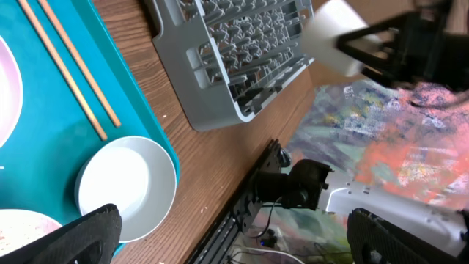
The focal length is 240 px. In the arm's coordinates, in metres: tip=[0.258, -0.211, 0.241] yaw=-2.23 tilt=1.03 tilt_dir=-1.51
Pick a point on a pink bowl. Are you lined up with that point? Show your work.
Pink bowl: at (12, 75)
Spot straight below the gripper: (49, 184)
Gap right in the image ≈ -0.043 m
Gap up in the image ≈ 0.102 m
Image right, in the arm's axes = (cos(yaw), sin(yaw)) = (cos(-2.23), sin(-2.23)) = (-0.612, -0.790)
Image up, in the arm's axes = (-sin(yaw), cos(yaw)) = (0.790, -0.612)
Move = gap right × image right + gap up × image up = -0.043 × (-0.612, -0.790) + 0.102 × (0.790, -0.612) = (0.107, -0.028) m
Target = tip + move = (0.258, -0.211) + (0.107, -0.028) = (0.365, -0.239) m
Length of the move = √(0.107² + (-0.028)²) = 0.111 m
Lined up (within 0.02 m)? 0.111 ≥ 0.02, so no
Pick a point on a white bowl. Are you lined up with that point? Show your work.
White bowl: at (127, 179)
Spot straight below the gripper: (49, 184)
Gap right in the image ≈ 0.084 m
Gap up in the image ≈ 0.003 m
Image right, in the arm's axes = (cos(yaw), sin(yaw)) = (cos(-2.23), sin(-2.23)) = (-0.612, -0.790)
Image up, in the arm's axes = (-sin(yaw), cos(yaw)) = (0.790, -0.612)
Move = gap right × image right + gap up × image up = 0.084 × (-0.612, -0.790) + 0.003 × (0.790, -0.612) = (-0.049, -0.068) m
Target = tip + move = (0.258, -0.211) + (-0.049, -0.068) = (0.209, -0.279) m
Length of the move = √((-0.049)² + (-0.068)²) = 0.084 m
Lined up (within 0.02 m)? 0.084 ≥ 0.02, so no
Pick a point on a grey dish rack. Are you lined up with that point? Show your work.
Grey dish rack: at (233, 59)
Spot straight below the gripper: (49, 184)
Gap right in the image ≈ 0.274 m
Gap up in the image ≈ 0.234 m
Image right, in the arm's axes = (cos(yaw), sin(yaw)) = (cos(-2.23), sin(-2.23)) = (-0.612, -0.790)
Image up, in the arm's axes = (-sin(yaw), cos(yaw)) = (0.790, -0.612)
Move = gap right × image right + gap up × image up = 0.274 × (-0.612, -0.790) + 0.234 × (0.790, -0.612) = (0.017, -0.360) m
Target = tip + move = (0.258, -0.211) + (0.017, -0.360) = (0.275, -0.571) m
Length of the move = √(0.017² + (-0.360)²) = 0.360 m
Lined up (within 0.02 m)? 0.360 ≥ 0.02, so no
